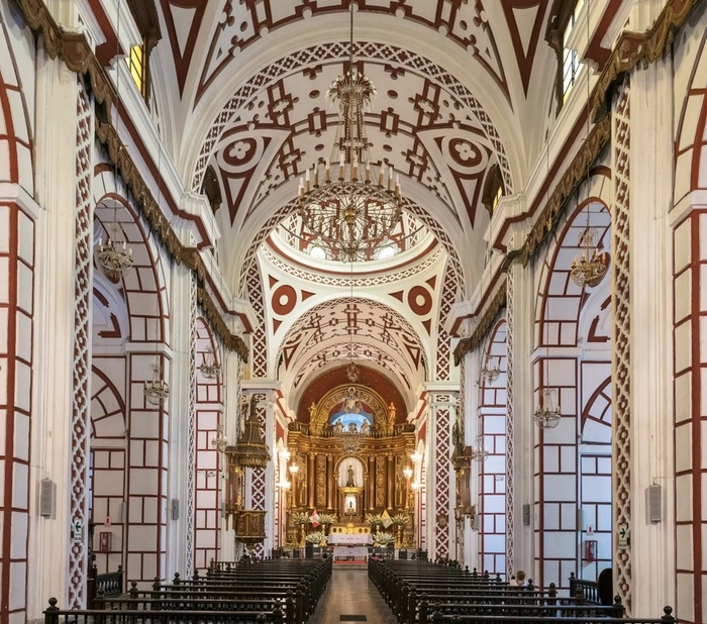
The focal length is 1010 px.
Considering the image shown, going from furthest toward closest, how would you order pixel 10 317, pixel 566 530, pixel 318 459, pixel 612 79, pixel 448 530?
pixel 318 459 → pixel 448 530 → pixel 566 530 → pixel 612 79 → pixel 10 317

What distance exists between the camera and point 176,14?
573 inches

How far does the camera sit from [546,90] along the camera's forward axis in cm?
1519

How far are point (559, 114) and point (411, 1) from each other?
4010 millimetres

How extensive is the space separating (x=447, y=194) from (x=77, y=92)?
1324 centimetres

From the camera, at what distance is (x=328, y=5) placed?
659 inches

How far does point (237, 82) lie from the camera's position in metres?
16.6

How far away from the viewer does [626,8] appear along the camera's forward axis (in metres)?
9.75

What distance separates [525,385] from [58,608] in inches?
371

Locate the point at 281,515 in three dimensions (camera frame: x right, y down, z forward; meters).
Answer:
(-2.74, 7.74, 38.34)

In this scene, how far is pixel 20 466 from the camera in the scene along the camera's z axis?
855 cm

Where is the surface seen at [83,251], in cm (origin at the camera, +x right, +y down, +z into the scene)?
(-271, -60, 1012)

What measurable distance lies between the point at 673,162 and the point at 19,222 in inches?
228

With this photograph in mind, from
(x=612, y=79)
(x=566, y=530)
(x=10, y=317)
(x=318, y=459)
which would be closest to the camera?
(x=10, y=317)

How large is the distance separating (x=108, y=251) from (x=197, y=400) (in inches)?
497

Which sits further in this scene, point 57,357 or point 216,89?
point 216,89

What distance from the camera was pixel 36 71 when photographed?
9219 mm

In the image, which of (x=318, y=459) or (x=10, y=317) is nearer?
(x=10, y=317)

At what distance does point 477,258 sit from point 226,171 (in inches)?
235

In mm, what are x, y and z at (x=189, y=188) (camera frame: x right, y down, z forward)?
(-2672, -2014, 16422)

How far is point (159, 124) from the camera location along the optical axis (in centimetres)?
1523

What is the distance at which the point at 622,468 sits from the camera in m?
9.84

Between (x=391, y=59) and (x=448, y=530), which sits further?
(x=448, y=530)
